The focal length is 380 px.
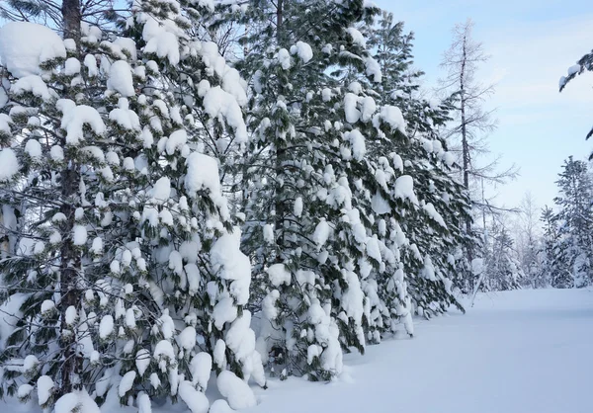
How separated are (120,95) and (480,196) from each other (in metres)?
22.2

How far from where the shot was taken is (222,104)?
14.8 ft

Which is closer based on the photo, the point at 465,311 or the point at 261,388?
the point at 261,388

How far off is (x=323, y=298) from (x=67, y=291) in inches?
129

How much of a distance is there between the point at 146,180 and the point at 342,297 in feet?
11.0

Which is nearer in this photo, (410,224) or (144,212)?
(144,212)

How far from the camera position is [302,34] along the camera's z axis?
6.51 metres

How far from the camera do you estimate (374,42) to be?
1270 centimetres

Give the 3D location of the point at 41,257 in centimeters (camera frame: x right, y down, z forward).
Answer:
(-232, 46, 349)

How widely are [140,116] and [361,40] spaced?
155 inches

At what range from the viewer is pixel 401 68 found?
11.7 m

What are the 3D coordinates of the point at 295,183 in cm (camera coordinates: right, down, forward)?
(-2, -38, 624)

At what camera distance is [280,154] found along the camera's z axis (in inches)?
246

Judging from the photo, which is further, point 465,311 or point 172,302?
point 465,311

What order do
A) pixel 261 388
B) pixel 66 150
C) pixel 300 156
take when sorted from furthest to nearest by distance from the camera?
pixel 300 156 → pixel 261 388 → pixel 66 150

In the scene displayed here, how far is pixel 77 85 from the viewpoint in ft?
11.9

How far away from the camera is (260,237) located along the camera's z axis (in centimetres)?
576

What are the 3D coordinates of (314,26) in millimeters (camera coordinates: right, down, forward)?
(308, -3042, 6469)

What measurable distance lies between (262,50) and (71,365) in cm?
535

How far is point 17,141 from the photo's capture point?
11.5 ft

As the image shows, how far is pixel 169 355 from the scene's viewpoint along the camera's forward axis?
3.67 m

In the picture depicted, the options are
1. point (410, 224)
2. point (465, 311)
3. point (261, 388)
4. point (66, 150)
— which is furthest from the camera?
point (465, 311)

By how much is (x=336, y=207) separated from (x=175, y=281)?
95.0 inches
